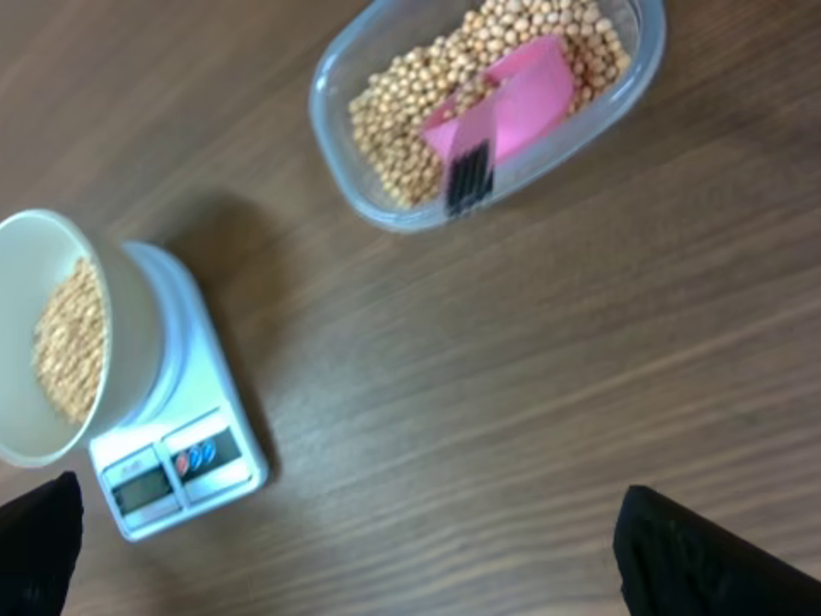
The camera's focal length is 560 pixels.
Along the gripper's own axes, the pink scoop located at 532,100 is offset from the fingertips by 3.1 inches to the right, 2.1 inches up and 7.2 inches forward.
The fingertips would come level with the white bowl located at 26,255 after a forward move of 12.1 inches.
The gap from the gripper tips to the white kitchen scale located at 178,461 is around 13.6 inches.
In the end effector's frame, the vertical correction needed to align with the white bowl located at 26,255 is 2.4 inches down.
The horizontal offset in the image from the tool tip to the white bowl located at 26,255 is 9.4 inches to the left.
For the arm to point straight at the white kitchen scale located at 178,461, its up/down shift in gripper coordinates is 7.9 inches down.
